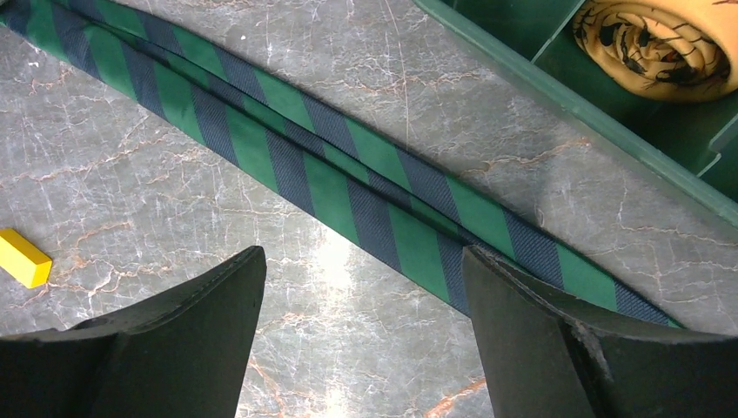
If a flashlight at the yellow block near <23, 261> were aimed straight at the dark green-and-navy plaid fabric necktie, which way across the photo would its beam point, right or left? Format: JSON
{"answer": "right"}
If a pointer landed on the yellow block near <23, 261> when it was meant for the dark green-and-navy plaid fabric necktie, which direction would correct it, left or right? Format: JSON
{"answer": "right"}
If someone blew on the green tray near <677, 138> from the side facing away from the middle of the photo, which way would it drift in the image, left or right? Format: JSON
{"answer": "left"}
